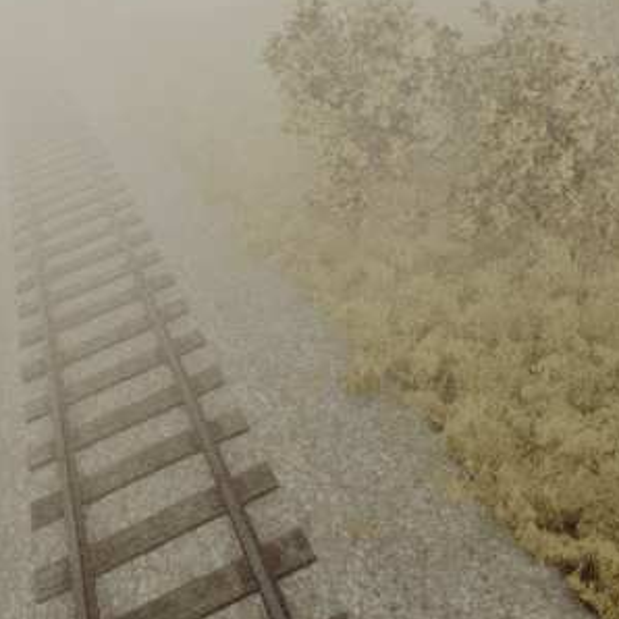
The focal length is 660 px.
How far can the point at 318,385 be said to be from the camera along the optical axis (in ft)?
25.9

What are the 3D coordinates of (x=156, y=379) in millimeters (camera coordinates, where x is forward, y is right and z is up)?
(8670, -1954, -948)

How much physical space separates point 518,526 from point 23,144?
18979 millimetres

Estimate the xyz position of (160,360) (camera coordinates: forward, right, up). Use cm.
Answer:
(891, -194, -73)

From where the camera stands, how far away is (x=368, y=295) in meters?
9.64

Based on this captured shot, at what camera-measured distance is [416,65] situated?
1125 cm

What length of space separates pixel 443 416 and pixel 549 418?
1.15 m

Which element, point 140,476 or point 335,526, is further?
point 140,476

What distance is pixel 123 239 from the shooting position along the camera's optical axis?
12241 mm

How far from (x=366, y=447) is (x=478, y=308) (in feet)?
8.55

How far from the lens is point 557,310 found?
27.3ft

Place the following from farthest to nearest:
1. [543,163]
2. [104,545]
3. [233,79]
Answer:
[233,79] → [543,163] → [104,545]

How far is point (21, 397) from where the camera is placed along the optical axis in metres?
9.18

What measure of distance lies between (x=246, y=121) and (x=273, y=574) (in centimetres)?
1371

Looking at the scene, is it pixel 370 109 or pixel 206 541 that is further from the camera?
pixel 370 109

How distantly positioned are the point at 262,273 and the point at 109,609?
610 centimetres

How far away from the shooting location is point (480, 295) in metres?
8.64

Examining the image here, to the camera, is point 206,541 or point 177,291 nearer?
point 206,541

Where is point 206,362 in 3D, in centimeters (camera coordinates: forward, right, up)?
(868, -131, -73)

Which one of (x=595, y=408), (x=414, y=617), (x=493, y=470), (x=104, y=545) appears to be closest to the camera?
(x=414, y=617)

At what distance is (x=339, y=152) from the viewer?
10489mm

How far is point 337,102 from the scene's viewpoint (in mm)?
10932
